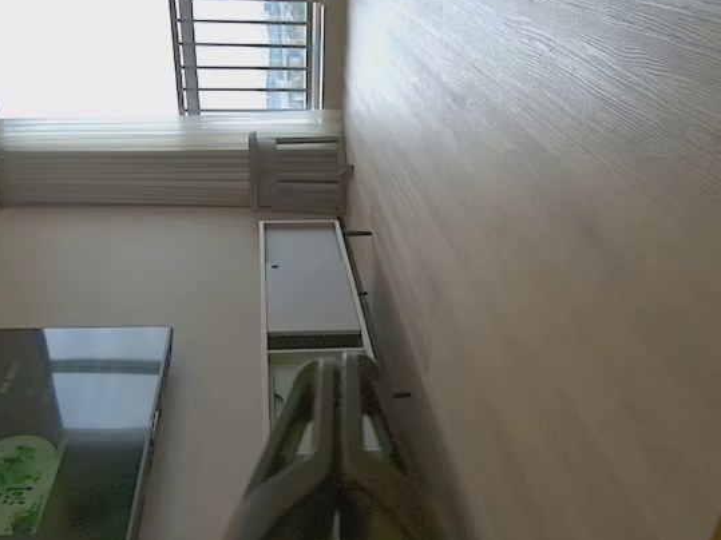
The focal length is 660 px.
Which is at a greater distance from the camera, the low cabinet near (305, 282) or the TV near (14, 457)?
The low cabinet.
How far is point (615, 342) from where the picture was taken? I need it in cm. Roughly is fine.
Approx. 94 centimetres.
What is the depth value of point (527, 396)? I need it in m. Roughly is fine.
Approx. 1.28 metres.
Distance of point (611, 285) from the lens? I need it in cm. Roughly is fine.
Approx. 95 centimetres.
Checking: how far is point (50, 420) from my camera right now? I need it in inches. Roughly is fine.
Approx. 87 inches.
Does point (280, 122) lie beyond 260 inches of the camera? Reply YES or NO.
NO.
